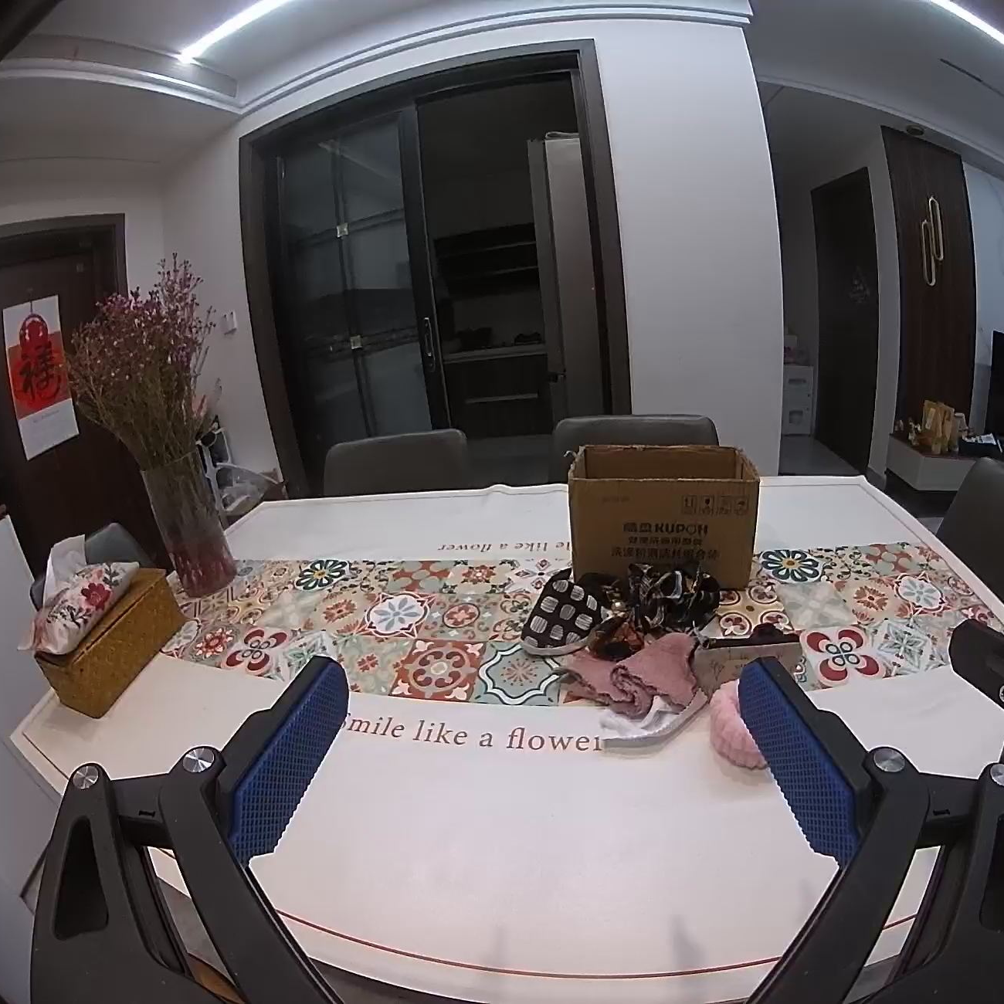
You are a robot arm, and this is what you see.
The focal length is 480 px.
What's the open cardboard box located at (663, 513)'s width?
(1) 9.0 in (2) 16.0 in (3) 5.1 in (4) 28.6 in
(1)
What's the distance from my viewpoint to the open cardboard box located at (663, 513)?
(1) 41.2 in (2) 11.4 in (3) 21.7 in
(3)
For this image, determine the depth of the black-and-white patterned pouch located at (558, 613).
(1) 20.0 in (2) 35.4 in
(1)
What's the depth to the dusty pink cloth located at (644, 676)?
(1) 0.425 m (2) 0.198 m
(1)
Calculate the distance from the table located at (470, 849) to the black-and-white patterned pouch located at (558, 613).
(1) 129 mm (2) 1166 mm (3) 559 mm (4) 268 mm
(4)
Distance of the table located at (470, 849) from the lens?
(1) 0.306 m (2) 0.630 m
(1)
